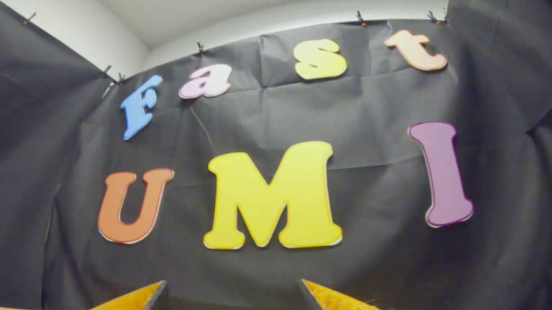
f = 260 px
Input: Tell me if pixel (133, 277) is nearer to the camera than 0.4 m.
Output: Nope.
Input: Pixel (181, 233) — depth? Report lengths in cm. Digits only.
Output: 65.3
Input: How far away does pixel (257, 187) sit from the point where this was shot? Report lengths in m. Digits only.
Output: 0.697
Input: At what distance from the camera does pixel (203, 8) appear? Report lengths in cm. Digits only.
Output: 161.1
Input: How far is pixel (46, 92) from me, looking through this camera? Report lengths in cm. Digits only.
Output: 83.6
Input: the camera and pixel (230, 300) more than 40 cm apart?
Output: Yep.
